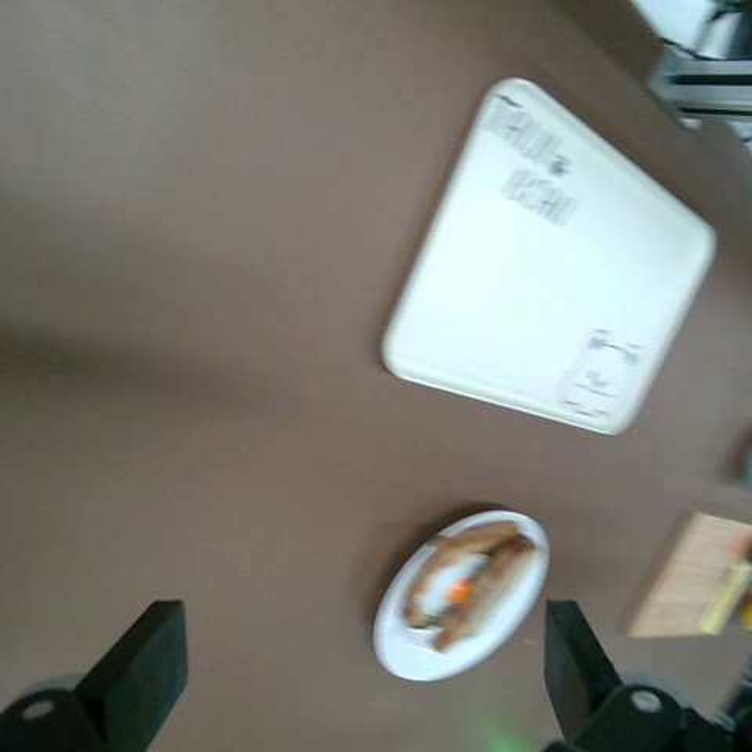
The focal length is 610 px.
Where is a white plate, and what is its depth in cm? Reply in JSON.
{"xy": [563, 265], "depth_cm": 59.7}
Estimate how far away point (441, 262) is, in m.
0.518
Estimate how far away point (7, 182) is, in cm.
33.9
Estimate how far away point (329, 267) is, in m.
0.467
